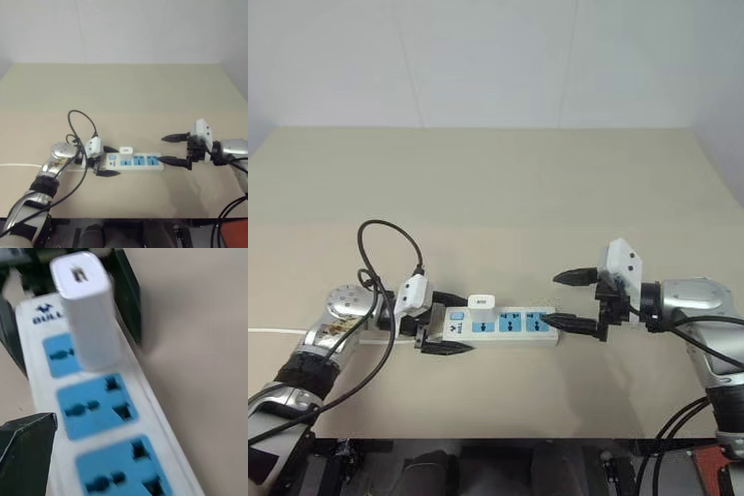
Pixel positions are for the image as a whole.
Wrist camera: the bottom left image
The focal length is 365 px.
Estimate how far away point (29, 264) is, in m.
0.241
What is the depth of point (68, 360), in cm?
20.4
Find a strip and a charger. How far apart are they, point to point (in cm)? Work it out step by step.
Strip: pixel (114, 484), depth ≈ 15.7 cm
Charger: pixel (84, 309), depth ≈ 16.8 cm
Difference in the image plane ≈ 8.0 cm
Depth difference = 16.8 − 15.7 = 1.1 cm
Straight-line distance = √(difference in the image plane² + depth difference²) = √(8.0² + 1.1²) = 8.1 cm
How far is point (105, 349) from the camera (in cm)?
19.0
